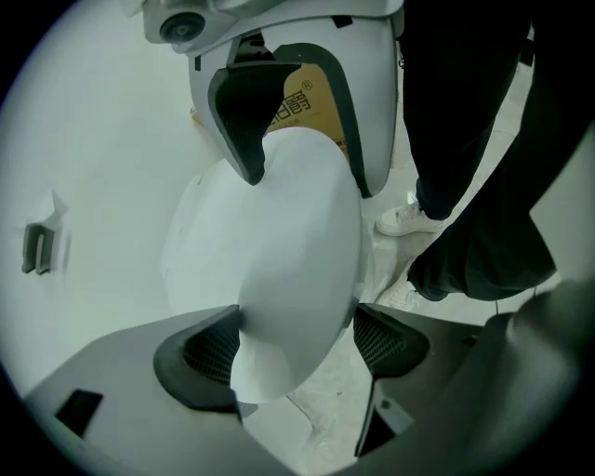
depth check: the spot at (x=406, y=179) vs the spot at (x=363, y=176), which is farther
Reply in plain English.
Comparing how far the spot at (x=406, y=179) and the spot at (x=363, y=176) are from the camera, the farther is the spot at (x=406, y=179).
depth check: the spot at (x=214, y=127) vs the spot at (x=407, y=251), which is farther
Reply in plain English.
Ranking the spot at (x=214, y=127) and the spot at (x=407, y=251) by depth, the farther comes out as the spot at (x=407, y=251).
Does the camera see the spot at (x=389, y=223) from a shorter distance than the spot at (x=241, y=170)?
No
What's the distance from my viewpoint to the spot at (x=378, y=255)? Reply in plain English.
The distance between the lens and the spot at (x=378, y=255) is 55.6cm.
